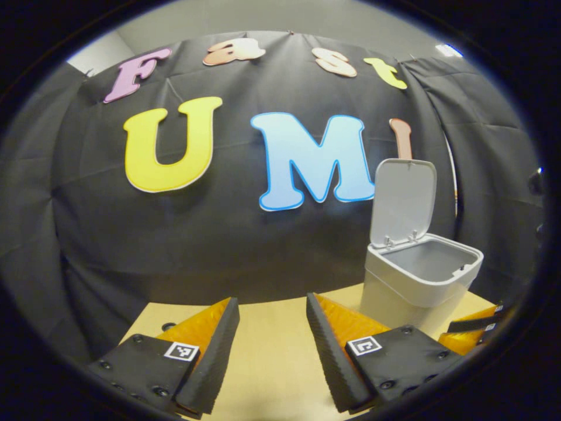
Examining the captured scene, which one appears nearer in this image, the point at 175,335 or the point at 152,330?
the point at 175,335

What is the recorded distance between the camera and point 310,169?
47.3 centimetres

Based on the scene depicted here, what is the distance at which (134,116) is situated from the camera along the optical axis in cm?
36.7

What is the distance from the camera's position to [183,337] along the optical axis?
69 millimetres

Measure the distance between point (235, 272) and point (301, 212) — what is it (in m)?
0.265

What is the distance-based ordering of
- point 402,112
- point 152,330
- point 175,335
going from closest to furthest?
point 175,335 → point 152,330 → point 402,112

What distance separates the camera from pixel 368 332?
7.5cm

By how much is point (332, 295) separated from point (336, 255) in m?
0.159

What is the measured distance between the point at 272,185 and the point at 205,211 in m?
0.188

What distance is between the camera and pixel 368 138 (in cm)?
49.3

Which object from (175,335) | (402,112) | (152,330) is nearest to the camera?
(175,335)

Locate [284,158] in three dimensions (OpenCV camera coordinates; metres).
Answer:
(0.011, -0.151, 0.463)

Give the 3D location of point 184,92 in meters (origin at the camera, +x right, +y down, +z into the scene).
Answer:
(-0.275, -0.400, 0.391)

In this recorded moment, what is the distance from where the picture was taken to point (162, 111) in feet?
1.273

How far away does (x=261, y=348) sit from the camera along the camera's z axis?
32.9 cm

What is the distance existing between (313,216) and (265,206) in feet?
0.444

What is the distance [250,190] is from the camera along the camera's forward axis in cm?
46.7

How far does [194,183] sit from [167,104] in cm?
30.3

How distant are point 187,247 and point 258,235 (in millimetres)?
201

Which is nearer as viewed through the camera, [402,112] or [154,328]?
[154,328]

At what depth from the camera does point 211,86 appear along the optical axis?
40.4 centimetres

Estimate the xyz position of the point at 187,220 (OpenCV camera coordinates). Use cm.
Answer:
(-24.3, 3.0, 44.4)
